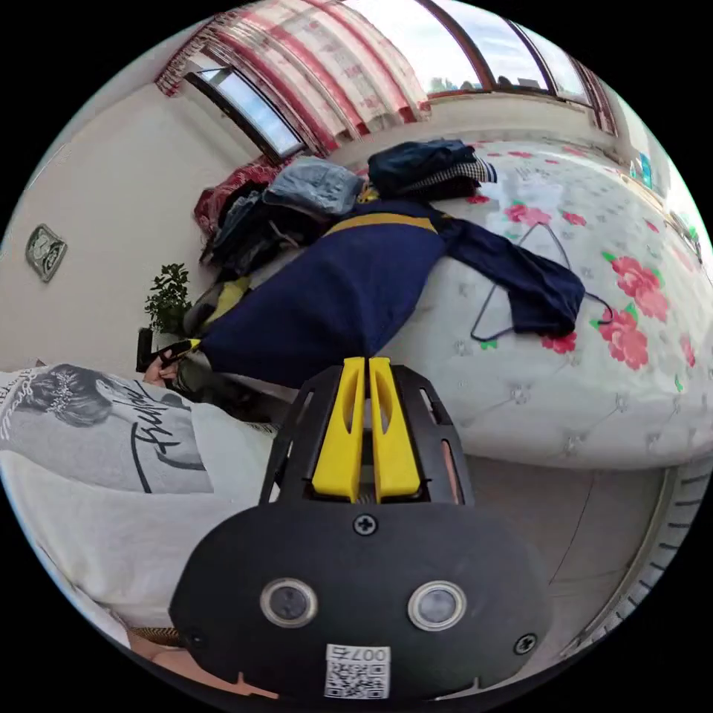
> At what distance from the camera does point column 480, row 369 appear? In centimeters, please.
32.8
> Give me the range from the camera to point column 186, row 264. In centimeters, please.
134.9
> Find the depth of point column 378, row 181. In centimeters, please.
61.2
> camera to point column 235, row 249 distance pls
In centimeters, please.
100.4
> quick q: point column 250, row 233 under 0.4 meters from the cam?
no
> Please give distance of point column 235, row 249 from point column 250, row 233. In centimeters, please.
14.8
